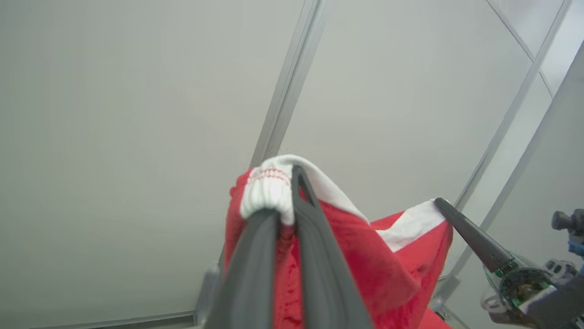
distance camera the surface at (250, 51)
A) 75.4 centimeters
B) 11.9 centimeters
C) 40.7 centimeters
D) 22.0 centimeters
C
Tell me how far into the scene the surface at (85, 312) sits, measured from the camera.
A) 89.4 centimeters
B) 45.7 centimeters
B
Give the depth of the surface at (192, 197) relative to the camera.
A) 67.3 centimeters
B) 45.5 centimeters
B
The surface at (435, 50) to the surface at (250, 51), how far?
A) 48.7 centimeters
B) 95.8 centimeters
A
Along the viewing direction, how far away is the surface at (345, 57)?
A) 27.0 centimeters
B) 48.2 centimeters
B
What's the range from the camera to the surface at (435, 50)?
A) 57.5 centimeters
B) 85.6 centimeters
A
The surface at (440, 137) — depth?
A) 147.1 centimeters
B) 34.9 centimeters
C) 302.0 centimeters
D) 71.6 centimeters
D
